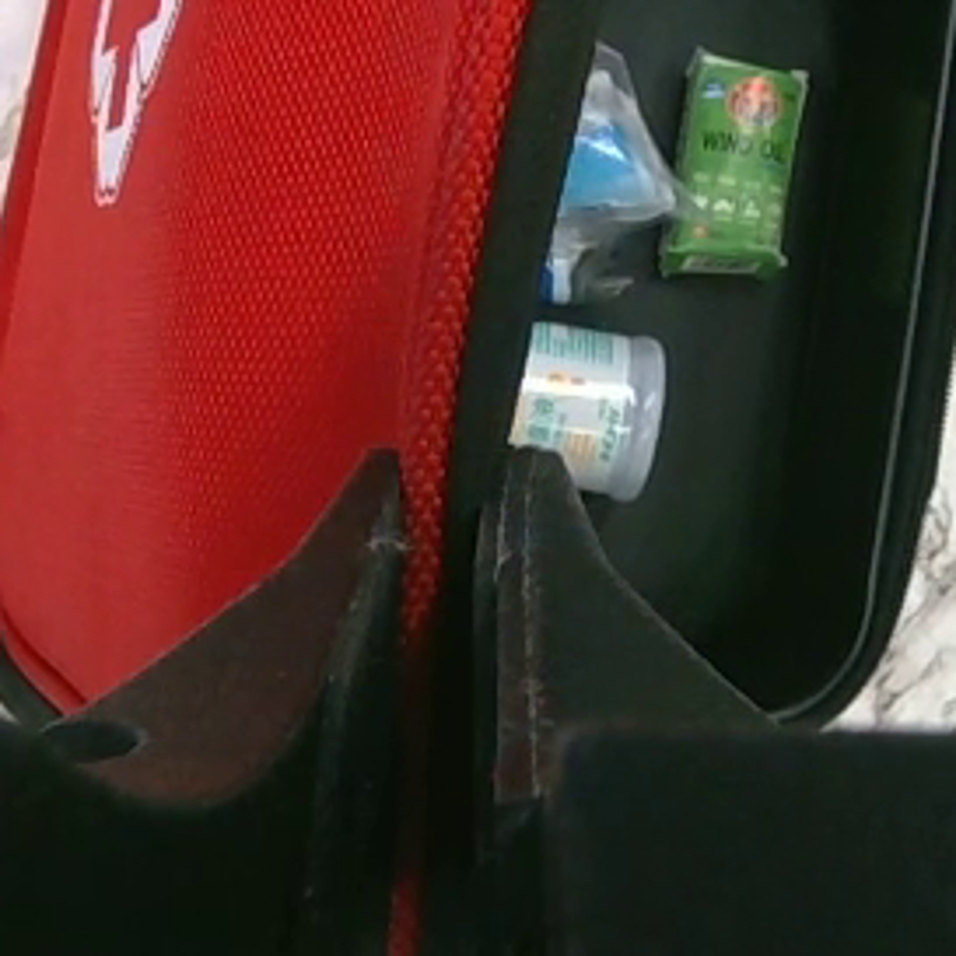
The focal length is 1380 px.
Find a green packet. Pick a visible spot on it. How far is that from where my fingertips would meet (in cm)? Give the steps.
Where the fingertips would meet: at (457, 483), depth ≈ 14.9 cm
Green packet: at (740, 110), depth ≈ 39.7 cm
Forward = object depth − fingertip depth = 39.7 − 14.9 = 24.8 cm
Right of the fingertips ≈ 7.0 cm
Down from the fingertips ≈ -7.7 cm
Straight-line distance = √(forward² + right² + down²) = √(24.8² + 7.0² + (-7.7)²) = 26.9 cm
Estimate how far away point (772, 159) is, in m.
0.395
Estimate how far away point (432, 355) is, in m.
0.137
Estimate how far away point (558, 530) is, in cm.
11.7
